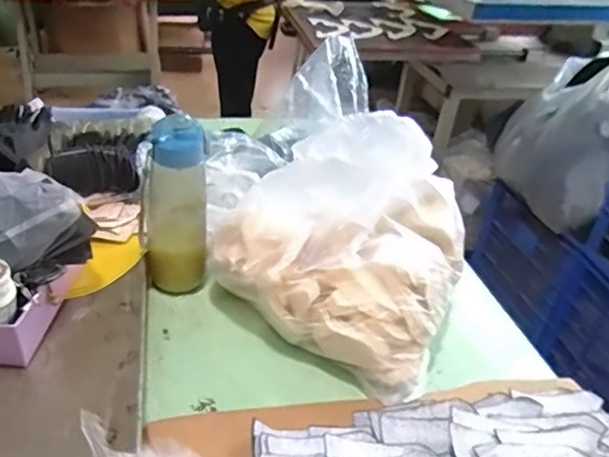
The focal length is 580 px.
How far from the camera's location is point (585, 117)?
1623mm

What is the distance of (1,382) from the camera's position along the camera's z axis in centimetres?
55.4

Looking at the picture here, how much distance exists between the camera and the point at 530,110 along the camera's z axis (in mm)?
1801

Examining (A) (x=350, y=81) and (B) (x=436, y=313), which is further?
(A) (x=350, y=81)

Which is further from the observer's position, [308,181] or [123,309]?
[308,181]

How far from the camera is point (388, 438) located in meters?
0.578

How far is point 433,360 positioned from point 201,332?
286 millimetres

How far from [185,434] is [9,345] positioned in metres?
0.207

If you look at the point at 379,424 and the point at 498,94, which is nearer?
the point at 379,424

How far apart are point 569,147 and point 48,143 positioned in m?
1.321

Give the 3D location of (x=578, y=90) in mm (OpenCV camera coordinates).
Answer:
(705, -362, 1673)

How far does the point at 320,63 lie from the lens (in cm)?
103.9

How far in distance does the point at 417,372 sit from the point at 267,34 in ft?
5.592

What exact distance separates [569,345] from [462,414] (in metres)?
1.315

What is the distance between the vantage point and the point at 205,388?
646 mm

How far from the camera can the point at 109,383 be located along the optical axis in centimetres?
56.8

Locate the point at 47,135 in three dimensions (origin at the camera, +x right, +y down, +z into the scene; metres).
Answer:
(-0.489, -0.179, 1.035)

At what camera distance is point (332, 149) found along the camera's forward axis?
74.0 cm

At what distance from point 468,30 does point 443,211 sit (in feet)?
5.898

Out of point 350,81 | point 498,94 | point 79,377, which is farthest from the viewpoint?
point 498,94

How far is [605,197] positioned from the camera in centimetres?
161.9

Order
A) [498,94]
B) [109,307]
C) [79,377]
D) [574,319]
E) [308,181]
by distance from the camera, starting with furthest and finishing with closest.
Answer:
[498,94] → [574,319] → [308,181] → [109,307] → [79,377]

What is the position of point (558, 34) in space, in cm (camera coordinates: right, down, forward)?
(85.9, -67.1, 219.1)
